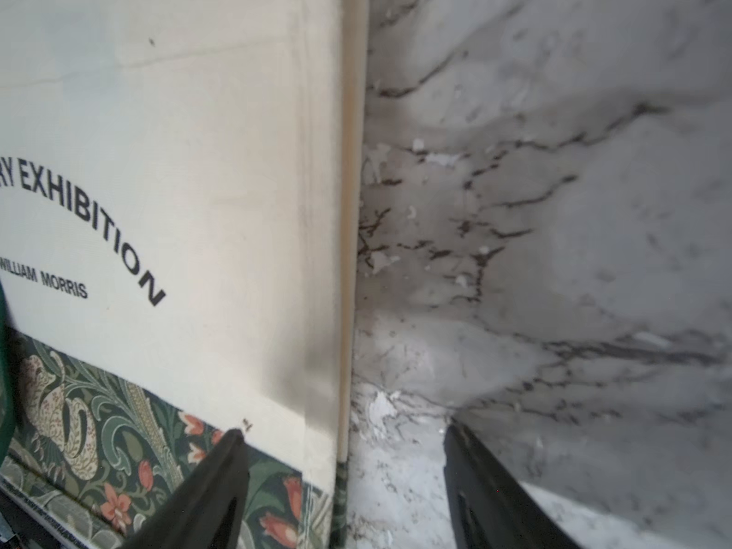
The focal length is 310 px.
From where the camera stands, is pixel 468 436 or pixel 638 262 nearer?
pixel 638 262

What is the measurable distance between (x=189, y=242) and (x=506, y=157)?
0.095 m

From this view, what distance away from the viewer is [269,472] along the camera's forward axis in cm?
12.7

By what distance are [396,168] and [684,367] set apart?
0.257ft

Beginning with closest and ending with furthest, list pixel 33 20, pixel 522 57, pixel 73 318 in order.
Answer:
1. pixel 522 57
2. pixel 33 20
3. pixel 73 318

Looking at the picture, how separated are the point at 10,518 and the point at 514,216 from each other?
535 mm

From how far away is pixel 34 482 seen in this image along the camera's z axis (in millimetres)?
222

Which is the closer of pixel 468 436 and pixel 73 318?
pixel 468 436

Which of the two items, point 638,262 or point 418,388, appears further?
point 418,388

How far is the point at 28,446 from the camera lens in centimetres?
21.3

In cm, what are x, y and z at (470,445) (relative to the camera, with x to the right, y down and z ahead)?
(2.8, 4.3, 8.7)

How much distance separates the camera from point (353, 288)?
0.095m

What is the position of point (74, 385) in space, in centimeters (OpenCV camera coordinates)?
(-16.6, 5.9, 16.1)

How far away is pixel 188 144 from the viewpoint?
0.086m

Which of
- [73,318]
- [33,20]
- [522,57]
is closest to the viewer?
[522,57]

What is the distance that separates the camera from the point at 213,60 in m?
0.076

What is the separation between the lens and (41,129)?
4.14 inches

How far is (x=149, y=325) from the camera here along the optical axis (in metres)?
0.119

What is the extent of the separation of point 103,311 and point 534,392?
16.7cm

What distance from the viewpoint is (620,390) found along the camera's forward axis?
0.082m

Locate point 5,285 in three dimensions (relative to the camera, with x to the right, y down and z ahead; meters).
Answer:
(-0.202, 0.006, 0.155)

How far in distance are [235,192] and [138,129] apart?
0.039 metres

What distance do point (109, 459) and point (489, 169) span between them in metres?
0.244
